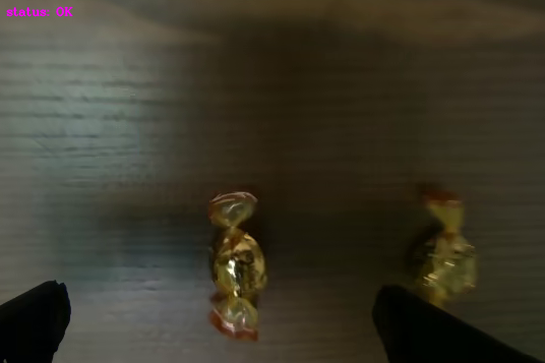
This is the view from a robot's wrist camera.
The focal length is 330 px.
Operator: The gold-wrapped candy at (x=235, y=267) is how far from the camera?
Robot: 12 cm
